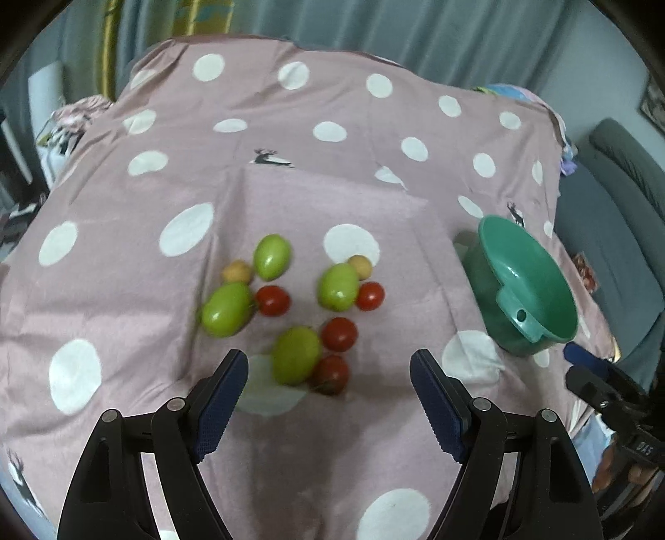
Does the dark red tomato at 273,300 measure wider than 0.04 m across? No
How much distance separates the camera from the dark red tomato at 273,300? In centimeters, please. 20.8
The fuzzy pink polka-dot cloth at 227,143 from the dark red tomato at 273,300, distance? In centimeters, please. 32.7
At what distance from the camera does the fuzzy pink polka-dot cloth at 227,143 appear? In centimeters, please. 36.7
